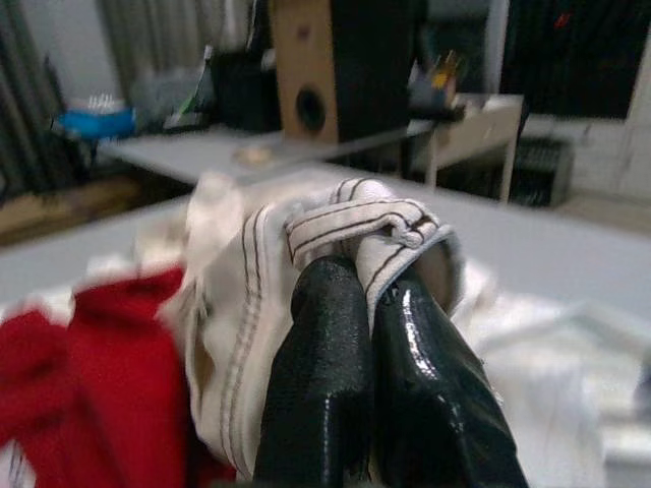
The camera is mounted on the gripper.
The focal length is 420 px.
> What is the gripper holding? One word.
Cloth
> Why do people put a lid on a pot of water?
A lid traps heat, so the water boils faster.
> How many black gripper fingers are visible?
Two
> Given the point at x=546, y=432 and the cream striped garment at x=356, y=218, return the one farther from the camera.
The point at x=546, y=432.
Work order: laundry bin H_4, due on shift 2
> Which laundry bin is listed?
H_4
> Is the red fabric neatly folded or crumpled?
Crumpled
